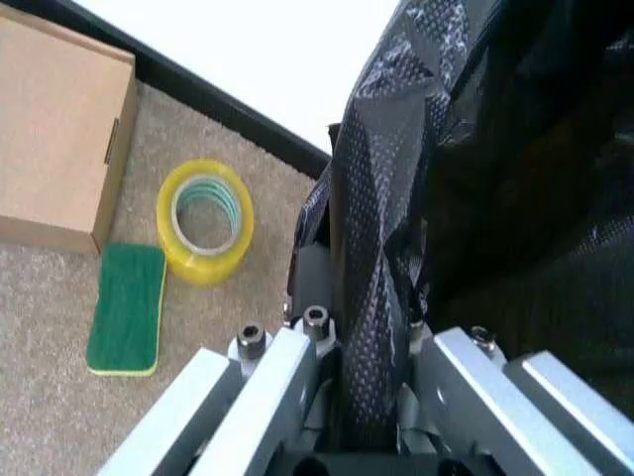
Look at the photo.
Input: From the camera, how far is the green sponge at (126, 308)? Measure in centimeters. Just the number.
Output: 35.9
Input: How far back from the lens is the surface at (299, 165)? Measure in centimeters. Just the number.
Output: 53.0
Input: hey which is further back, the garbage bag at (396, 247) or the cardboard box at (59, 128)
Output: cardboard box
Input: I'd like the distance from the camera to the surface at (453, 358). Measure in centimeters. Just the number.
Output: 7.6
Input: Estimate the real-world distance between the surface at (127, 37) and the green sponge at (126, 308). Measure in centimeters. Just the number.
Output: 27.7
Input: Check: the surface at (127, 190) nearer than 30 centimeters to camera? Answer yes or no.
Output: no
